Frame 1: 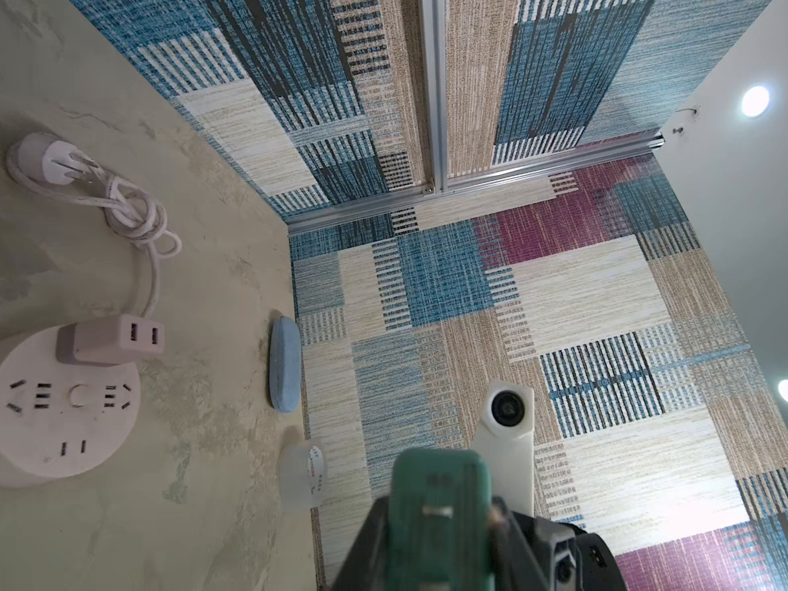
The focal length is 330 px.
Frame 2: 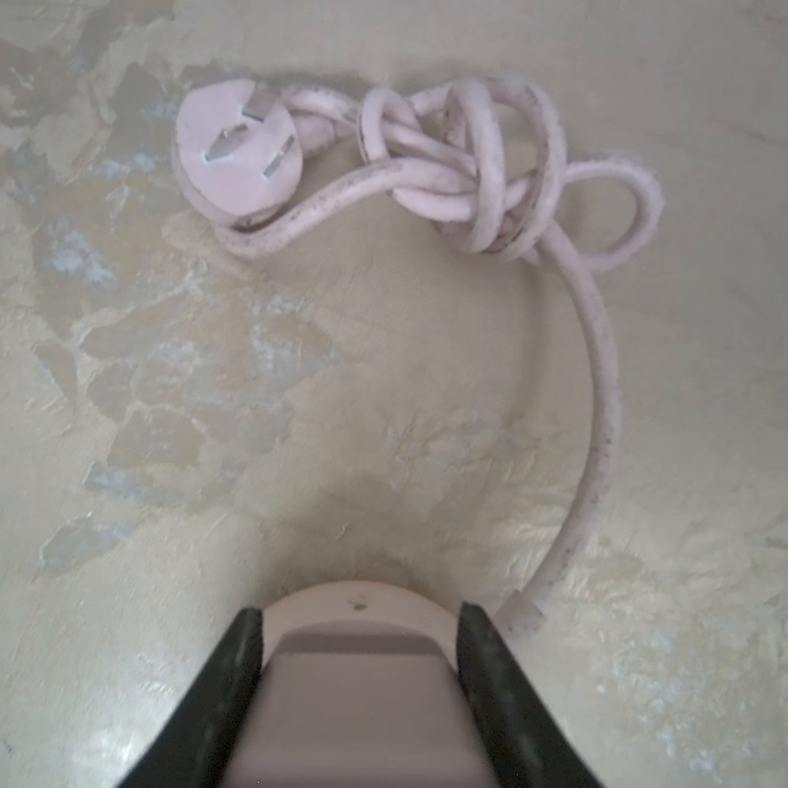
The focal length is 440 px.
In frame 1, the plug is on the left.
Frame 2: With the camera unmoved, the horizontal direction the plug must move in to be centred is right.
